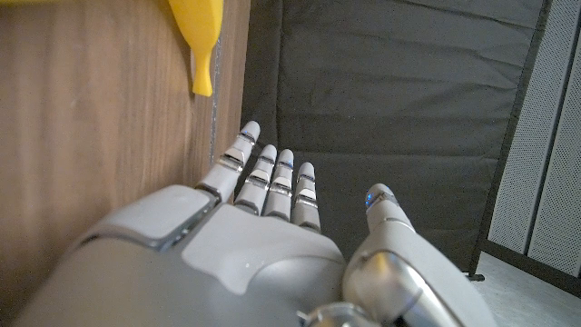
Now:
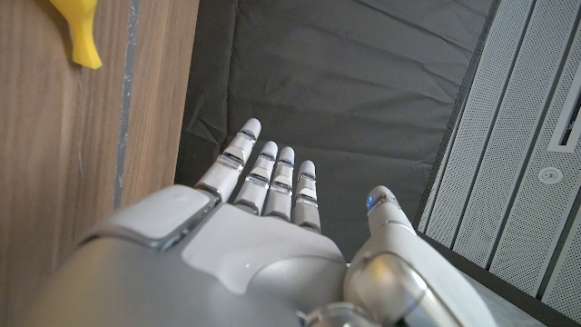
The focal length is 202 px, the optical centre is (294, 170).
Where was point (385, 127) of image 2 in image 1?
[438, 124]
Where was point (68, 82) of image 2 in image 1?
[188, 111]
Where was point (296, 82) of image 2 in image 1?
[341, 90]
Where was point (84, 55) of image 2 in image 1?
[203, 85]
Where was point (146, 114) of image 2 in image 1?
[222, 137]
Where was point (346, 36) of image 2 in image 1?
[388, 37]
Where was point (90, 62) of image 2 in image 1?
[206, 91]
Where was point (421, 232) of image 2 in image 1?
[483, 236]
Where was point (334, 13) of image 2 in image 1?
[375, 16]
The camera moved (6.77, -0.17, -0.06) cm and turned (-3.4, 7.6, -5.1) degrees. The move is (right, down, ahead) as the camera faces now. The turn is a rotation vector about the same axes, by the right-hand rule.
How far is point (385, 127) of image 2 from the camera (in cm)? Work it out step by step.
In image 1: (438, 124)
Lens distortion: small
With the camera's turn undone = (438, 124) rotated by (3.4, -7.6, 5.1) degrees = (406, 127)
Disparity in x = 406 − 385 = 21 px
Pixels from centre = 406 − 294 = 112 px
Depth = (focal length × move right − pixels from centre × move ahead) ÷ disparity = (202 × 6.77 − 112 × (-0.06)) ÷ 21 = (1367.54 − (-6.72)) ÷ 21 = 1374.26 ÷ 21 = 65.4 cm
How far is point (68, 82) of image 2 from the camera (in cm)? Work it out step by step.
In image 1: (188, 111)
Lens distortion: small, but non-square pixels can throw off triangulation
Estimated depth ≈ 15.6 cm
